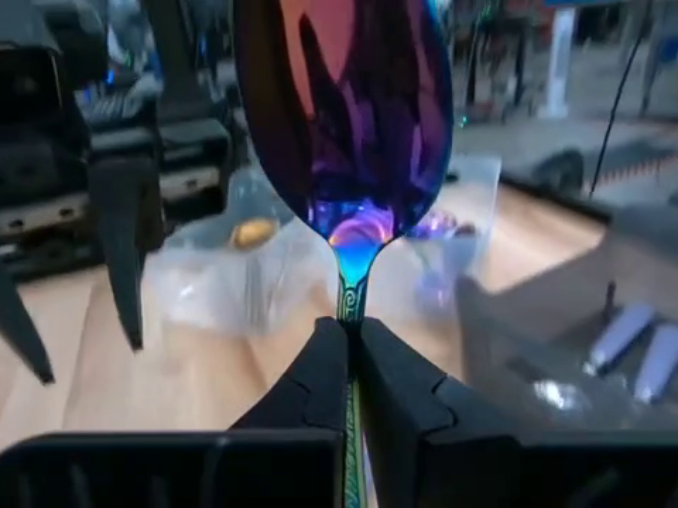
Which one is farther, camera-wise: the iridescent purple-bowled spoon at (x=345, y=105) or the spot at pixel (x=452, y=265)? the spot at pixel (x=452, y=265)
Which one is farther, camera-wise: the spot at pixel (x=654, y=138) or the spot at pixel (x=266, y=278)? the spot at pixel (x=654, y=138)
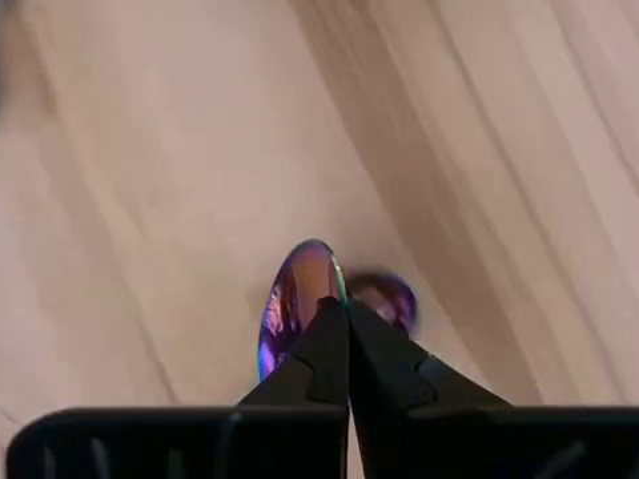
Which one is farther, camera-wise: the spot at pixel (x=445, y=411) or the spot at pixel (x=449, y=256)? the spot at pixel (x=449, y=256)
